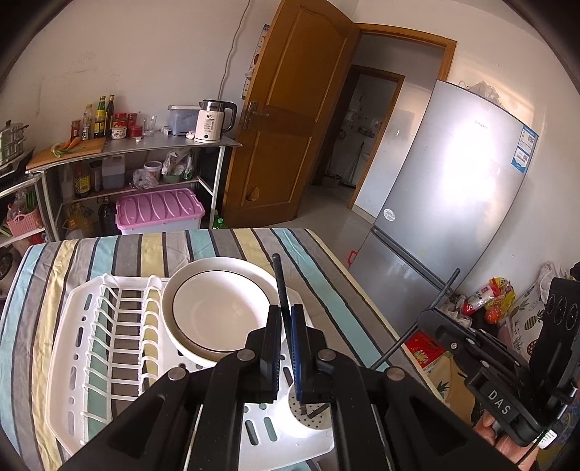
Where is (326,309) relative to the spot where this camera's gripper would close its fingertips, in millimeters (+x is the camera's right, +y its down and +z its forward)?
(70, 67, 264)

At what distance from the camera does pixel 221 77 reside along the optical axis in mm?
1134

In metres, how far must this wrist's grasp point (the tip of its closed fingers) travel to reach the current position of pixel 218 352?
0.118

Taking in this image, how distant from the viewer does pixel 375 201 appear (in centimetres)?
270.1

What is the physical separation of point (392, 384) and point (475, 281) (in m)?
1.507

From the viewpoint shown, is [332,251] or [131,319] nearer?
[131,319]

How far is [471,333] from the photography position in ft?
0.375

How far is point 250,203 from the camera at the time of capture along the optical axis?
1635mm

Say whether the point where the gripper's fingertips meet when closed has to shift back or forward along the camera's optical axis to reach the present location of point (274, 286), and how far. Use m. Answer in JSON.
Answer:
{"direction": "forward", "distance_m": 0.163}

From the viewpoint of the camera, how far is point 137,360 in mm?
213

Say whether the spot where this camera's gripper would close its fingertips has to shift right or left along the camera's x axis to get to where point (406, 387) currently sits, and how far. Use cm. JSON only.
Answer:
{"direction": "right", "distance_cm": 4.0}

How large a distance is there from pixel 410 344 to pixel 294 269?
1010mm

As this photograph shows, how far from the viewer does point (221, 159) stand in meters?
1.139

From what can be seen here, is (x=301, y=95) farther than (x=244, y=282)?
Yes

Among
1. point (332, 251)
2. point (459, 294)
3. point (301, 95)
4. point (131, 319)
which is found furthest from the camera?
point (332, 251)

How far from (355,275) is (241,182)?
0.959 m

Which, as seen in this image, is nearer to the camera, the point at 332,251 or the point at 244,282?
the point at 244,282

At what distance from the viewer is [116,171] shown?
0.968 metres

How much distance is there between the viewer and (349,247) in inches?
82.94

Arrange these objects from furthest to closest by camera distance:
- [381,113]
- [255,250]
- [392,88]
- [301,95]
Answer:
[381,113] → [392,88] → [301,95] → [255,250]

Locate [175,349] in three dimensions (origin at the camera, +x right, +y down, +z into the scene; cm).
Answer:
(-14.8, 12.6, 24.9)

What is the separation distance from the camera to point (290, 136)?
57.12 inches

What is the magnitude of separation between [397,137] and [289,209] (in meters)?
1.652

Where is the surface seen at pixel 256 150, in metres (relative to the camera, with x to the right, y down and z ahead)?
(-0.203, -0.684, 1.355)

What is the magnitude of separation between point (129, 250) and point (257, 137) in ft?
3.941

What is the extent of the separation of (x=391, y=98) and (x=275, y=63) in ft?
7.240

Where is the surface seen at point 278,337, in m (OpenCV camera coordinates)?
(-0.004, 0.038, 0.096)
